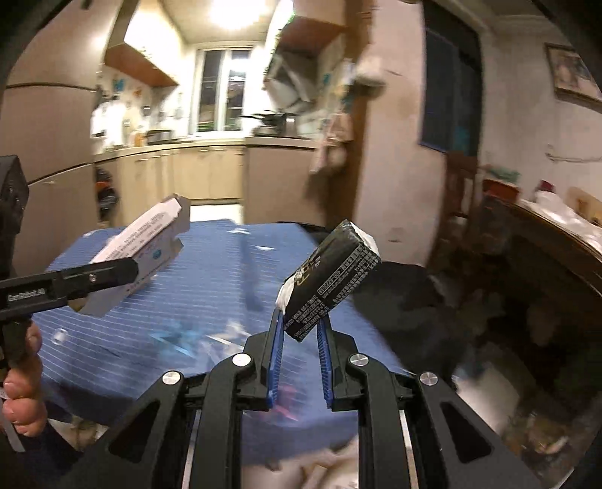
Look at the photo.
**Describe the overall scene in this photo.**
A cluttered home interior is seen from a gripper's camera, with a table in the middle and a kitchen with cabinets and a window behind it. Packages are held by the gripper in front and by another black device at the left, where a person's hand is also visible. On the right are a worn wall, a framed picture and a crowded surface.

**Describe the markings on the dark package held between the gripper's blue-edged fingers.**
It is covered in small, light-coloured printed text on a dark background.

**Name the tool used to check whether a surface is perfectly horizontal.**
A spirit level

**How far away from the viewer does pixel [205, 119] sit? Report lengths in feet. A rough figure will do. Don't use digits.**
eight feet

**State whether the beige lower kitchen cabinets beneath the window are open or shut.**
Shut

